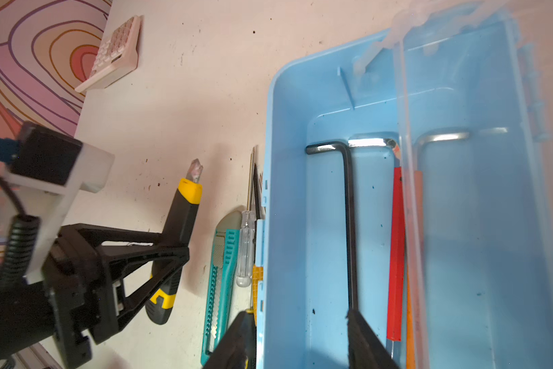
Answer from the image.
As pictured, are the gripper fingers to the right or the left of the black hex key near (350,220)?
1. right
2. left
Answer: 2. left
With the silver hex key near (368,142) fixed, is moving the gripper to the right what it would take to align them?
1. Yes
2. No
Answer: 1. Yes
vertically in the picture, does the black hex key near (350,220) go down or up to reach the light blue case near (287,96)?
1. up
2. down
Answer: 1. up
Image-space vertical direction needed to move the silver hex key near (368,142) onto the black hex key near (350,220): up or down?
1. down
2. up
Answer: 1. down
